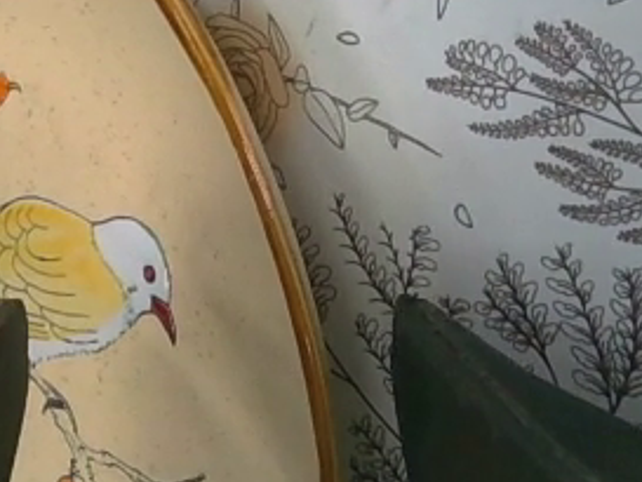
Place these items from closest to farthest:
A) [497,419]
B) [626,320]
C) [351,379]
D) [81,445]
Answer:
[497,419] < [626,320] < [351,379] < [81,445]

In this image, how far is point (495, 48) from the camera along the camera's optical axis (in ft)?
0.474

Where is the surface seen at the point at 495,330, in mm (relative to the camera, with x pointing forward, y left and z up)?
(154, -28, -14)

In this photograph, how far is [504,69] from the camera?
0.473 feet

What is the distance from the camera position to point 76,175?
18.9cm

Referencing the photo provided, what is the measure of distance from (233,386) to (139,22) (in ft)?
0.226

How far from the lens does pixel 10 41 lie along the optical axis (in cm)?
19.4

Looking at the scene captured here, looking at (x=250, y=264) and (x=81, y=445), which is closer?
(x=250, y=264)

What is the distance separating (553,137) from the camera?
5.59 inches

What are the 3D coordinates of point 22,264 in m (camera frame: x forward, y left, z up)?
(0.205, 0.068, -0.005)

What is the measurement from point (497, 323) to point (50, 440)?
113 mm

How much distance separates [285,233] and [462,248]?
0.032 m

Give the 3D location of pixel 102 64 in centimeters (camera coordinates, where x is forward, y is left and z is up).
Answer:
(17.7, 4.3, 3.5)

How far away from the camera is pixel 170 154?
0.559 ft

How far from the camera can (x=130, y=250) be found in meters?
0.184

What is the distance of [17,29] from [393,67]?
0.086 metres

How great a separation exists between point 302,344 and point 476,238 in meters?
0.034

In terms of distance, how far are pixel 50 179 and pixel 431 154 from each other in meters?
0.087

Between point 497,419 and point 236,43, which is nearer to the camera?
point 497,419

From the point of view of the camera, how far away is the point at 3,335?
127mm

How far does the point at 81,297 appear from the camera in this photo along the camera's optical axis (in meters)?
0.195

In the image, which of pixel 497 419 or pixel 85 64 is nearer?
pixel 497 419

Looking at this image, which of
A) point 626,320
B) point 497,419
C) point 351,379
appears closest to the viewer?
point 497,419
